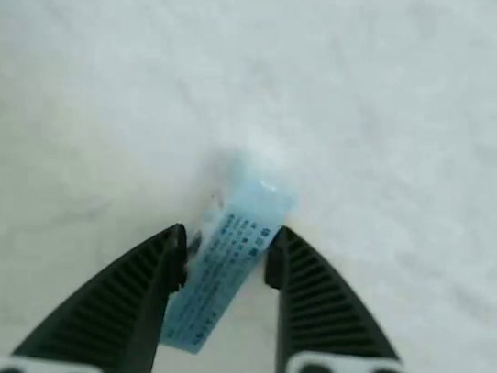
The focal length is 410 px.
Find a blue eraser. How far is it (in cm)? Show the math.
Location: (243, 220)
Endpoints: (188, 239), (245, 278)
Size in pixels = √((245 - 188)² + (278 - 239)²) = 69 px
Physical size ≈ 2.2 cm
Distance = focal length × physical size / size in pixels = 410 × 2.2 / 69 = 13.1 cm
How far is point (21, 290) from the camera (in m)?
0.162
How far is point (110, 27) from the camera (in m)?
0.130
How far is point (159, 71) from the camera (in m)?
0.131
